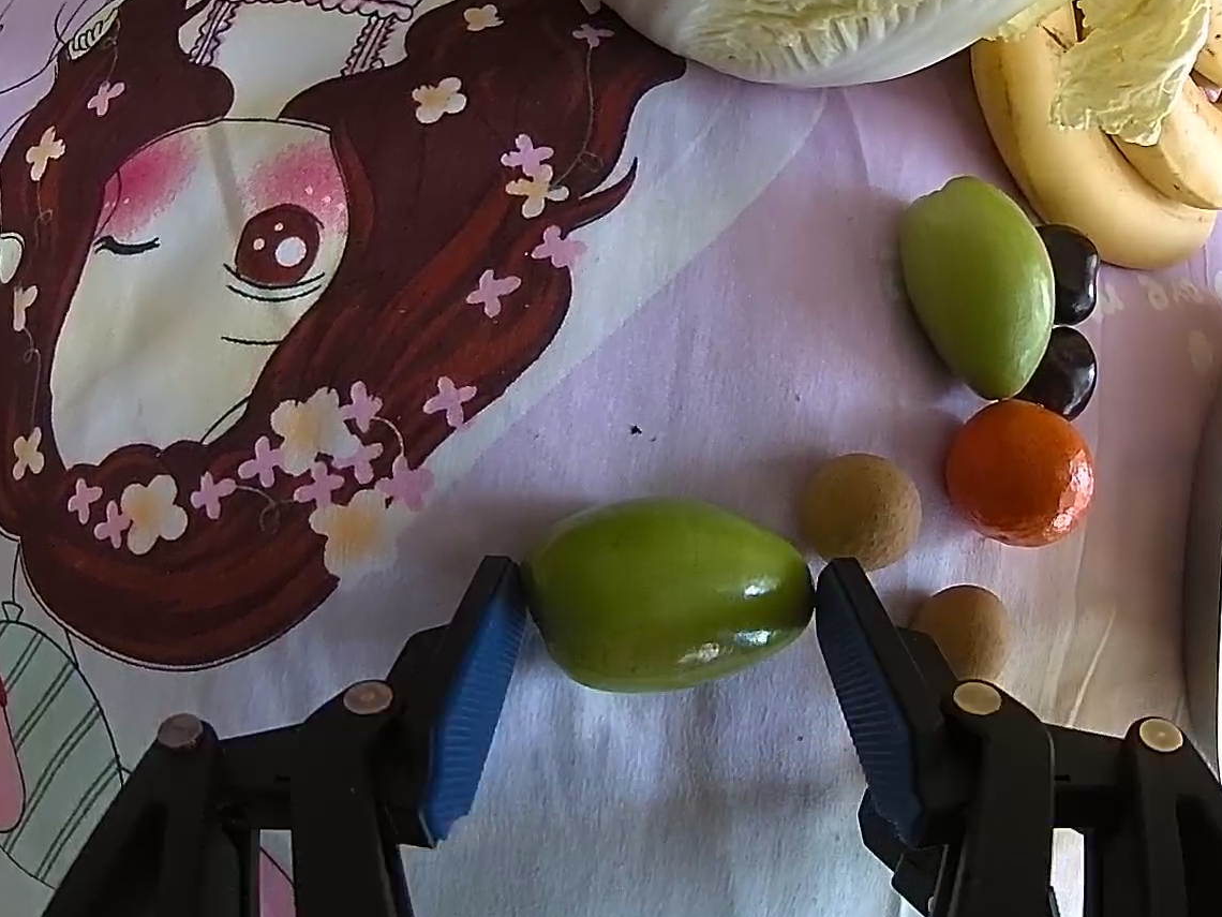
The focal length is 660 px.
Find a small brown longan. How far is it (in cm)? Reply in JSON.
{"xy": [861, 507], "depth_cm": 12.8}
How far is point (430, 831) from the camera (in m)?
0.06
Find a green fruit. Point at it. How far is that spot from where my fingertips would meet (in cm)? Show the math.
Where the fingertips would meet: pixel (663, 576), depth: about 13.1 cm
Green fruit: pixel (646, 594), depth: about 10.4 cm
Forward = object depth - fingertip depth = 10.4 - 13.1 = -2.7 cm
Right of the fingertips: about -0.3 cm
Down from the fingertips: about -0.4 cm
Total distance = sqrt(forward^2 + right^2 + down^2) = sqrt((-2.7)^2 + (-0.3)^2 + (-0.4)^2) = 2.7 cm
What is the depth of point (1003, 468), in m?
0.14
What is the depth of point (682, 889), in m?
0.12
